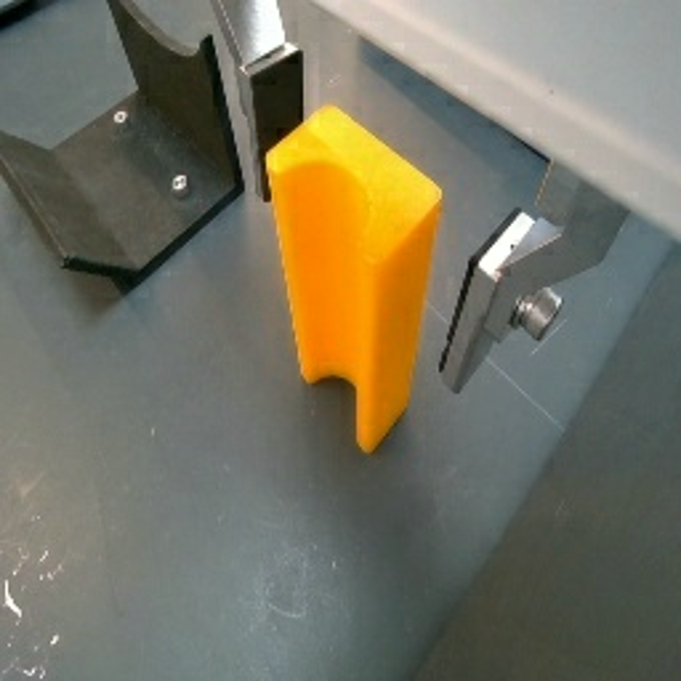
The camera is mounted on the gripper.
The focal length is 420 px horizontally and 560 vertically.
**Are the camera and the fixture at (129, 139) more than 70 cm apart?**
No.

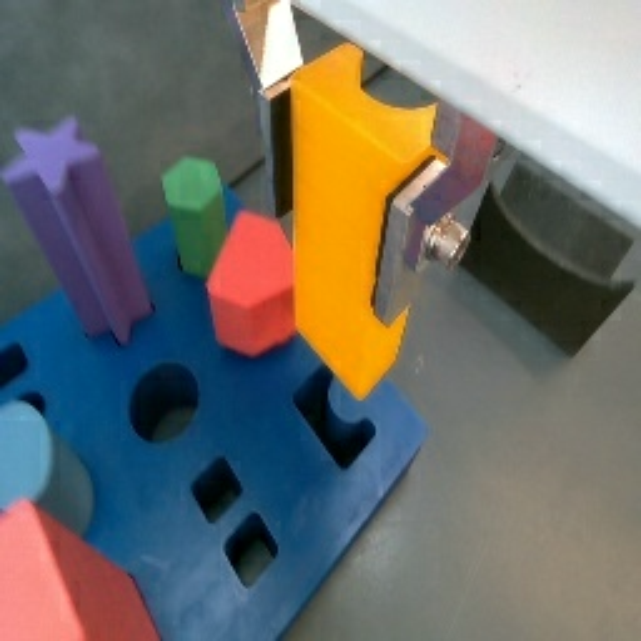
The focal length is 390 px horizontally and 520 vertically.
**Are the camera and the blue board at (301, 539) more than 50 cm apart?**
No.

